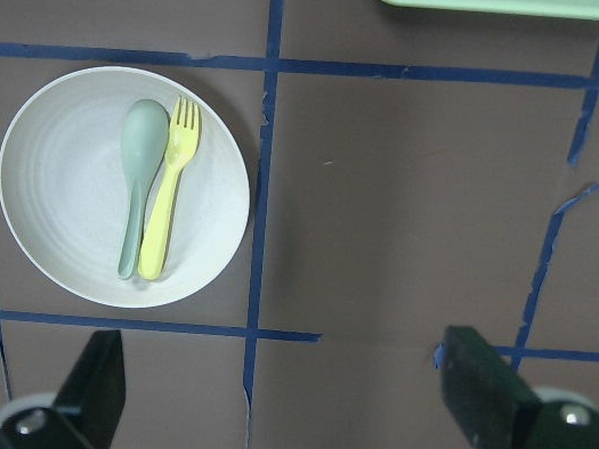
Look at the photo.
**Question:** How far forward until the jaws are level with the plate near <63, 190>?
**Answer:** Approximately 28.4 centimetres.

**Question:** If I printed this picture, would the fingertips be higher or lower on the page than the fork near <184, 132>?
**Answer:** In the picture, the fingertips appear lower than the fork near <184, 132>.

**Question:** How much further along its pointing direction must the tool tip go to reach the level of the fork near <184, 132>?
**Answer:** 26.5 centimetres from the fingertips.

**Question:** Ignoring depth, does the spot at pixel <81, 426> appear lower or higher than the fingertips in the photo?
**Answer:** In the photo, the spot at pixel <81, 426> appears lower than the fingertips.

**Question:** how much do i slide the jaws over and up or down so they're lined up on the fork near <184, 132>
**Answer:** Roughly 6.3 centimetres to the left and 4.5 centimetres up.

